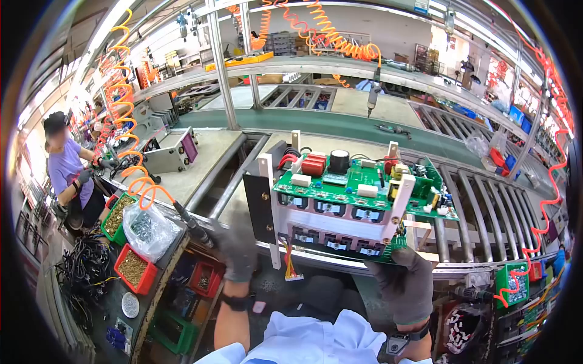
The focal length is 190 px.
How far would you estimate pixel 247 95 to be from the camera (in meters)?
1.35

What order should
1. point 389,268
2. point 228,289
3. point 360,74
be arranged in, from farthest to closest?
1. point 360,74
2. point 228,289
3. point 389,268

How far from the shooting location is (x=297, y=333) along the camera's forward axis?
1.286 ft

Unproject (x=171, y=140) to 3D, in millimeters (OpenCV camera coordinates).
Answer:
(-860, -312, 1048)

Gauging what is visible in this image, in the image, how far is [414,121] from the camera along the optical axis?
116.5 centimetres

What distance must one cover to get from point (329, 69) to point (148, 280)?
110.5cm

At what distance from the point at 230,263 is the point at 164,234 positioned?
408 millimetres

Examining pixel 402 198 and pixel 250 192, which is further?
pixel 250 192

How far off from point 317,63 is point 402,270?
855 millimetres

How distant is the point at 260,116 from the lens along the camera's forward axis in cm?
126.3

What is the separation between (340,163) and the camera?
0.23 meters

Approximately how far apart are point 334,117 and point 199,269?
1223 millimetres

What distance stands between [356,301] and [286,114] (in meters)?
1.20

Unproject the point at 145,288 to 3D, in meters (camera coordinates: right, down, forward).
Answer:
(-0.489, 0.332, 0.380)

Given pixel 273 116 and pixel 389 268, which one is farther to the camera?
pixel 273 116

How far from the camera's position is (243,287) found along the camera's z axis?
353 millimetres

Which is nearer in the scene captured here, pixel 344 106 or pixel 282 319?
pixel 282 319

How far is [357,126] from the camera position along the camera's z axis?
1060mm

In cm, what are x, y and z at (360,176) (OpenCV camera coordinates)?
(8.6, -1.3, 24.3)

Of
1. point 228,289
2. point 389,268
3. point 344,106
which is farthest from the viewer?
point 344,106

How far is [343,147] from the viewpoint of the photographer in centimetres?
86.6

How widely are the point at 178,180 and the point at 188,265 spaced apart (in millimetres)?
446

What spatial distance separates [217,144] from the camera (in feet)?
3.31
